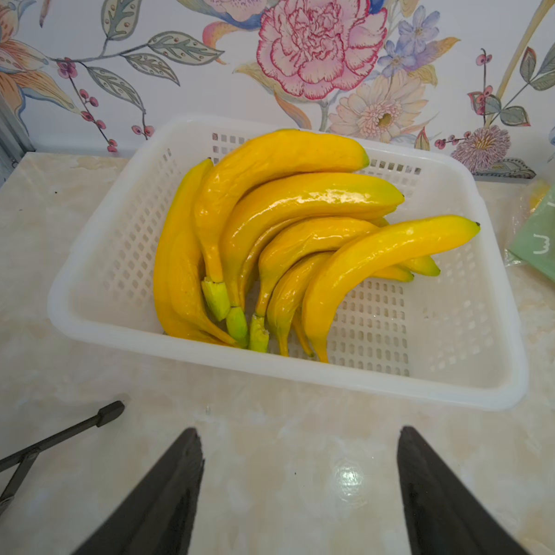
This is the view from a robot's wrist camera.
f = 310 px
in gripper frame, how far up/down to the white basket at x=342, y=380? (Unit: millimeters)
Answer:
down by 65
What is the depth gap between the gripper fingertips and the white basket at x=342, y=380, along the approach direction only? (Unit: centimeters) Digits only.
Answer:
9.0
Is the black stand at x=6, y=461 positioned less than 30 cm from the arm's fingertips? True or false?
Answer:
True.
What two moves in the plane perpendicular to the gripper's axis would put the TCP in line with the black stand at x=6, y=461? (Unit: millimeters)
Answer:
left by 191, then down by 107
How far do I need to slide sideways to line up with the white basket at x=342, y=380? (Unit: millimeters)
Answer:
right by 27
